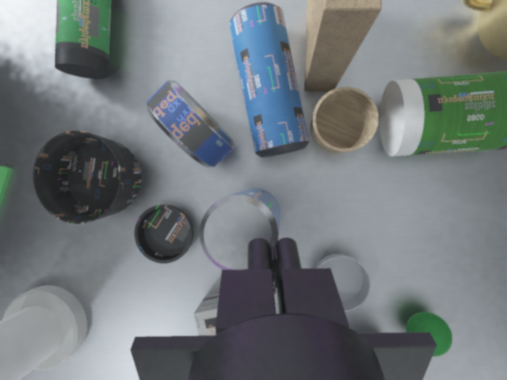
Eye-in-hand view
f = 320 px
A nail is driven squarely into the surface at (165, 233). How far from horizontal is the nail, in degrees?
90 deg
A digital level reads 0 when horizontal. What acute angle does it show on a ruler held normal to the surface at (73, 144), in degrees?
3 deg
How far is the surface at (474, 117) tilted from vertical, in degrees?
75 deg
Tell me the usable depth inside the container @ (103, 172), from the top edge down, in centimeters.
4.5 centimeters
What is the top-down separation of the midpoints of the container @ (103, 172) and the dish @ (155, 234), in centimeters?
9.4 centimeters
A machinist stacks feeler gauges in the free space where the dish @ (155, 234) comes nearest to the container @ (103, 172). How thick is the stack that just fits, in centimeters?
2.0 centimeters
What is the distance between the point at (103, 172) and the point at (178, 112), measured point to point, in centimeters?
14.6 centimeters
